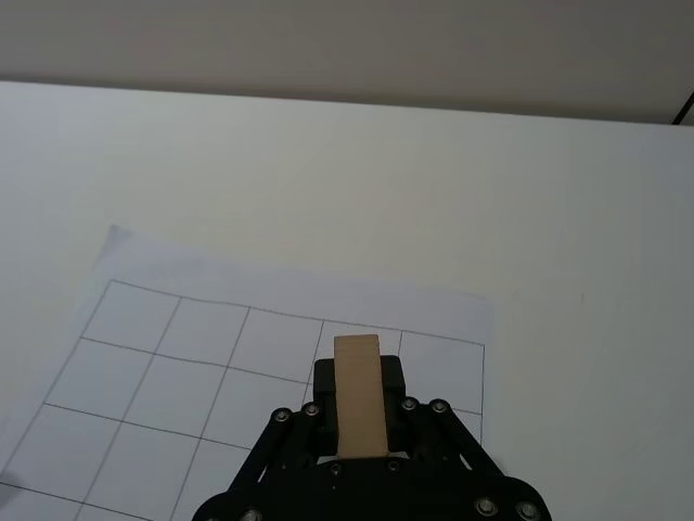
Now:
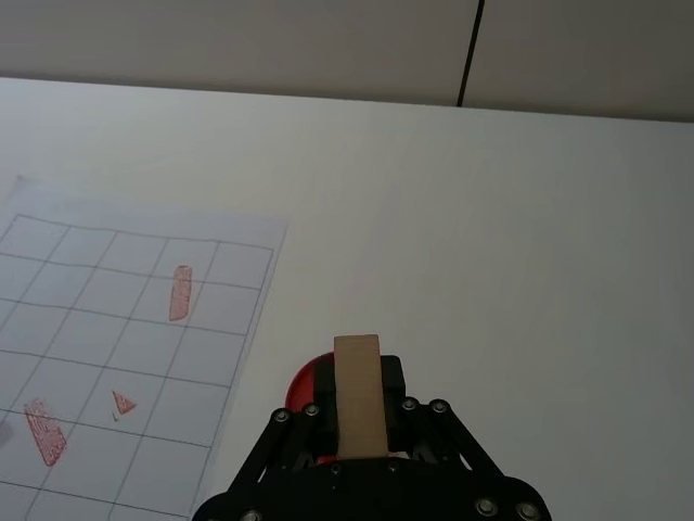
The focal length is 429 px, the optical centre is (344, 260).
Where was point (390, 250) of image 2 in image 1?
[646, 342]
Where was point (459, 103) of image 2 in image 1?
[675, 122]
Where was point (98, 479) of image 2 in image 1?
out of view
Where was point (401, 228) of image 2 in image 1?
[652, 308]
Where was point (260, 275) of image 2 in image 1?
[464, 380]
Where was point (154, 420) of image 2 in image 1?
out of view
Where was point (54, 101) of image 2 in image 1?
[143, 123]
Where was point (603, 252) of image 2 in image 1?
out of view
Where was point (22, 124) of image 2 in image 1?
[106, 153]
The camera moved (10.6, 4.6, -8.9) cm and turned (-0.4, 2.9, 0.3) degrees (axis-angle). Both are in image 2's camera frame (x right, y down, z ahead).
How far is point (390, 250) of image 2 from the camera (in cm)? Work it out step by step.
Match in image 1: (646, 342)
Lens distortion: small
Without the rotation = (646, 342) rotated by (0.4, -2.9, -0.3) degrees = (615, 335)
Parallax in x = 615 - 390 = 225 px
Pixels from centre = 615 - 344 = 271 px
Depth = (focal length * move right - pixels from centre * move ahead) / parallax = (429 * 10.6 - 271 * (-8.9)) / 225 = (4547.4 - (-2411.9)) / 225 = 6959.3 / 225 = 30.9 cm
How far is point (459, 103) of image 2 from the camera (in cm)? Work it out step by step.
Match in image 1: (675, 122)
Lens distortion: small
Without the rotation = (675, 122) rotated by (0.4, -2.9, -0.3) degrees = (642, 122)
Parallax in x = 642 - 459 = 183 px
Pixels from centre = 642 - 344 = 298 px
Depth = (focal length * move right - pixels from centre * move ahead) / parallax = (429 * 10.6 - 298 * (-8.9)) / 183 = (4547.4 - (-2652.2)) / 183 = 7199.6 / 183 = 39.3 cm
